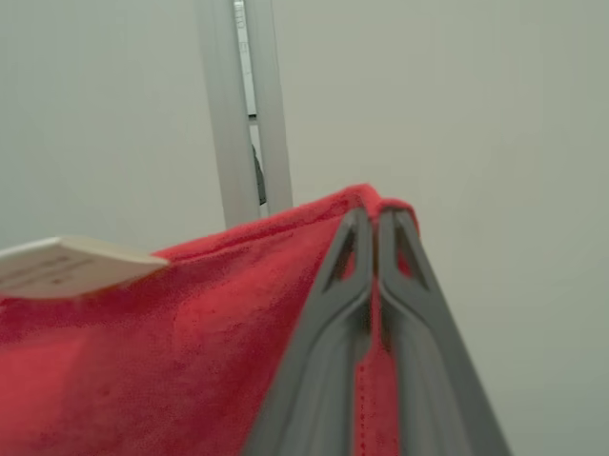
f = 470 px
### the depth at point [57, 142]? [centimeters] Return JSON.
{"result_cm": 56.4}

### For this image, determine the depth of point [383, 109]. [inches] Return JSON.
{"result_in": 19.5}

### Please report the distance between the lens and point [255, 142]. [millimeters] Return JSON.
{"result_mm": 531}

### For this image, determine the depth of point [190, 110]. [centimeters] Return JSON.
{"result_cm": 52.7}

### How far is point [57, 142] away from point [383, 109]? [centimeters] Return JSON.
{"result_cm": 37.3}

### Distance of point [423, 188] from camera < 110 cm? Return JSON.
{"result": true}

